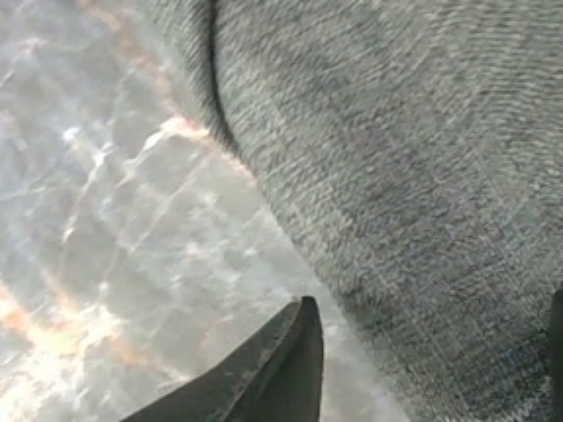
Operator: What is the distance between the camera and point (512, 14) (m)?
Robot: From the viewpoint of this photo, point (512, 14) is 0.142 meters away.
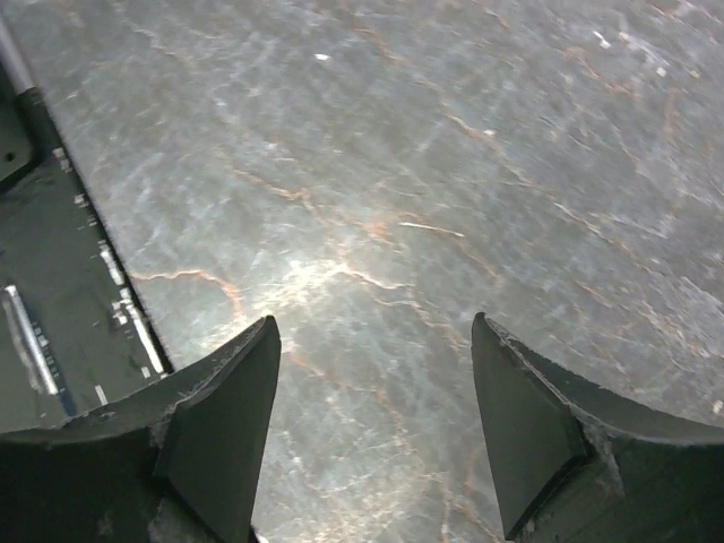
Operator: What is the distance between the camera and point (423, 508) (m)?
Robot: From the viewpoint of this photo, point (423, 508) is 0.235 meters away.
